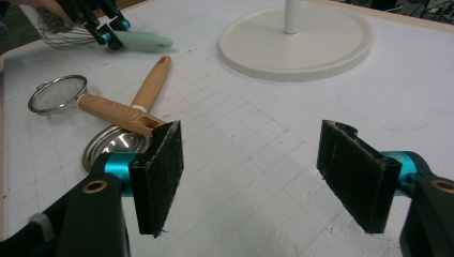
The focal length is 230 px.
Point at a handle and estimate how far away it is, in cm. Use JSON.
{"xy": [134, 120], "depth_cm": 21.6}
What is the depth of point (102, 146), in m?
0.22
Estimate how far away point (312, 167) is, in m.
0.19
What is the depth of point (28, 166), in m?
0.23
